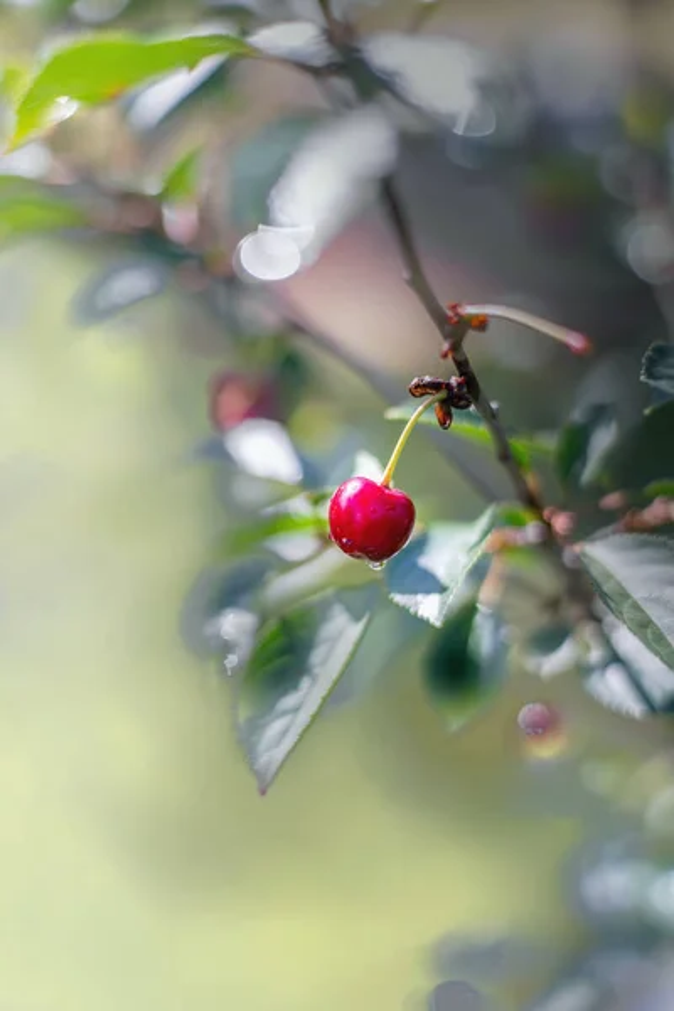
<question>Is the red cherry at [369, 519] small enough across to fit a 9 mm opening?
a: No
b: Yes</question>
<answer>a</answer>
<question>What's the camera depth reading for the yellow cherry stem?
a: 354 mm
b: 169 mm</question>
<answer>a</answer>
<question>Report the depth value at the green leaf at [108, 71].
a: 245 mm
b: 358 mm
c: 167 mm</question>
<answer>b</answer>
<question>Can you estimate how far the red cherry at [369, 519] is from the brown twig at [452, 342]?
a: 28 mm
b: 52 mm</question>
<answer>b</answer>
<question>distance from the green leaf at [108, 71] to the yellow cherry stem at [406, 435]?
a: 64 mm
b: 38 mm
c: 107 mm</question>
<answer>c</answer>
